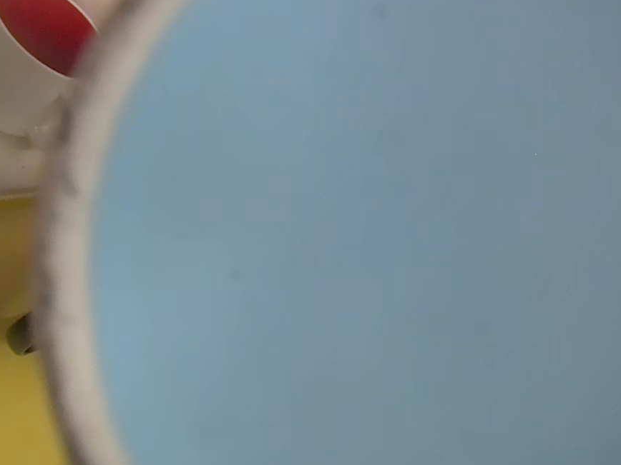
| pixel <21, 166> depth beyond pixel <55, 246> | 33.8 centimeters |
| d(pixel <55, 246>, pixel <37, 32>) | 40.5 centimeters |
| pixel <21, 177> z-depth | 40.2 centimeters |
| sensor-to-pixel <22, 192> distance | 39.5 centimeters |
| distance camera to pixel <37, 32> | 40.3 centimeters |
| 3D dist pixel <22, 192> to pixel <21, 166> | 2.4 centimeters |
